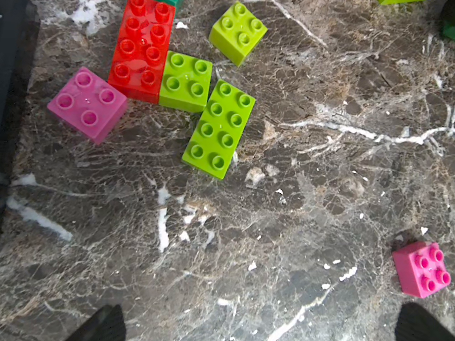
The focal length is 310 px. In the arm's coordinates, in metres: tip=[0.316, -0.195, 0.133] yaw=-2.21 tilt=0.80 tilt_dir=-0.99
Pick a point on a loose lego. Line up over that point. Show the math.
Loose lego: pixel (139, 43)
Going straight down, the gripper lands at: (195, 273)
Gap right in the picture ≈ -0.046 m
Gap up in the picture ≈ 0.138 m
Picture right, in the arm's axes = (cos(yaw), sin(yaw)) = (cos(-2.21), sin(-2.21)) = (-0.597, -0.803)
Picture up, in the arm's axes = (-sin(yaw), cos(yaw)) = (0.803, -0.597)
Move = gap right · picture right + gap up · picture up = -0.046 · (-0.597, -0.803) + 0.138 · (0.803, -0.597) = (0.138, -0.045) m
New position = tip + move = (0.316, -0.195) + (0.138, -0.045) = (0.454, -0.240) m
Length of the move = √(0.138² + (-0.045)²) = 0.145 m
Already lined up (within 0.02 m)? 0.145 ≥ 0.02, so no
